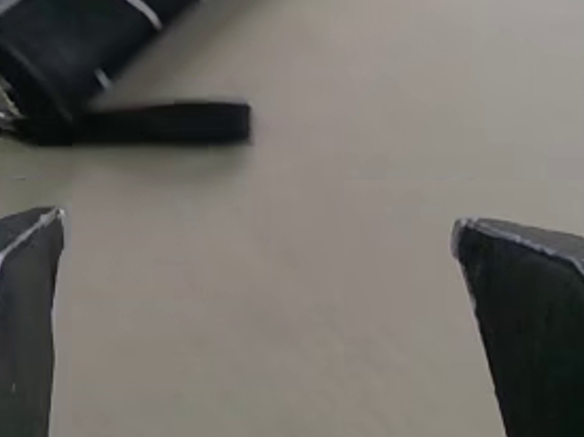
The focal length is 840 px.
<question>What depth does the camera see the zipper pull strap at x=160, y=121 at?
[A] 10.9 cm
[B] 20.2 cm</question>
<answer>B</answer>
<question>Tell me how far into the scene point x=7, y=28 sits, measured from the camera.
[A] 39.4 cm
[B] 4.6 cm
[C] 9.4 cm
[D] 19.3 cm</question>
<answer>D</answer>
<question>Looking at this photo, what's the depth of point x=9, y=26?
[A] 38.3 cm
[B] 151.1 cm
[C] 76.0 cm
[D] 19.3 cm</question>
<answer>D</answer>
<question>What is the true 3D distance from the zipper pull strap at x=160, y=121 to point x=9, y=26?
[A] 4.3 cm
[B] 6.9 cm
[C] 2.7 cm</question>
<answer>A</answer>
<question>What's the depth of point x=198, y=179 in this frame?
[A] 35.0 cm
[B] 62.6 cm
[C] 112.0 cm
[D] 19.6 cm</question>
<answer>D</answer>
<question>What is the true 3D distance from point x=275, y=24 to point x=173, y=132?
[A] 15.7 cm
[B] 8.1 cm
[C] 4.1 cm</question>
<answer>C</answer>
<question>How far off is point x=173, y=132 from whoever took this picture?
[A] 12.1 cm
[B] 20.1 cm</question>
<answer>B</answer>
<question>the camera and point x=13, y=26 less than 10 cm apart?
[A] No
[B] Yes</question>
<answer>A</answer>
